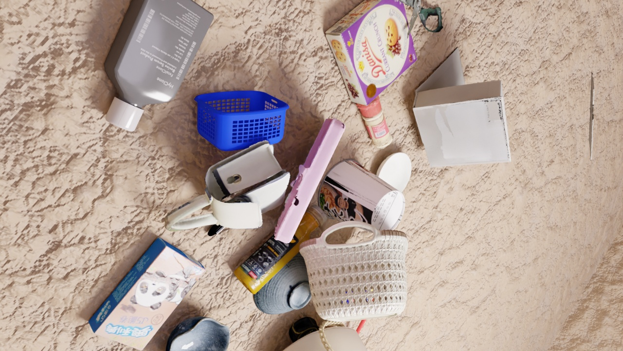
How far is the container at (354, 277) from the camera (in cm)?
78.3
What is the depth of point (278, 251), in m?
0.76
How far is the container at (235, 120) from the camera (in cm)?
62.1
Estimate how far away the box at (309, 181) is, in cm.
71.3
